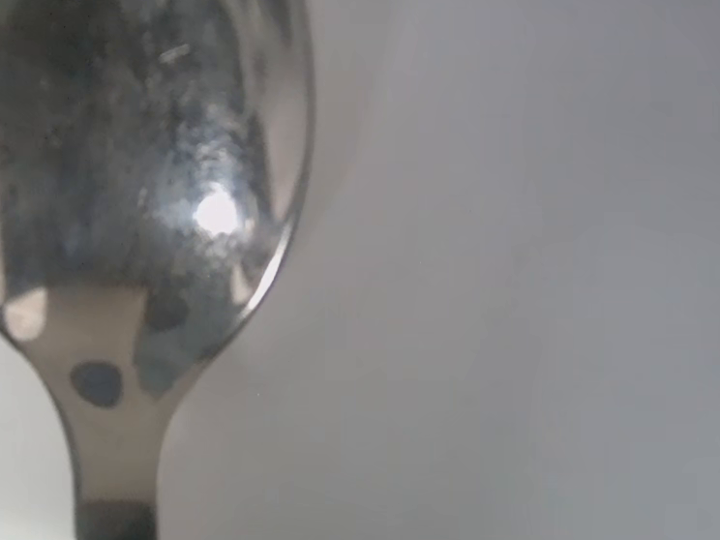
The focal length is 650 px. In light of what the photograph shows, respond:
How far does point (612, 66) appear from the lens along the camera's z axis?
0.266 feet

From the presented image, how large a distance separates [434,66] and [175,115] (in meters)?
0.03

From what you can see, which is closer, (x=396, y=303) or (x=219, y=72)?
(x=219, y=72)

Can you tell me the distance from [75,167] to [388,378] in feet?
0.16

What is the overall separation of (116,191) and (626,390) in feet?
0.21

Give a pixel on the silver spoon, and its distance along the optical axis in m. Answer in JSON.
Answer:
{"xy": [106, 41], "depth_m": 0.064}

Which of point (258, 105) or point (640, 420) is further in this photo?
point (640, 420)

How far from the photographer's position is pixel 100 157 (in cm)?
6.6

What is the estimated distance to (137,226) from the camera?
0.227 feet

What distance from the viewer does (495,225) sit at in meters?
0.09

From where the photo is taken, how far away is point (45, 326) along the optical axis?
0.07 meters

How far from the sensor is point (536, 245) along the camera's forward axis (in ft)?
0.29

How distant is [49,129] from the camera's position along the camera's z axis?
65 millimetres

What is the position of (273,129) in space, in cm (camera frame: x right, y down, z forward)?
(-0.9, -1.4, 7.0)

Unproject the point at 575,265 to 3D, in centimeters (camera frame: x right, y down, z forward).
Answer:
(2.3, -0.1, 8.8)

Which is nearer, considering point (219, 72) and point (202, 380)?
point (219, 72)

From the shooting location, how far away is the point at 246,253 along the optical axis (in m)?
0.07
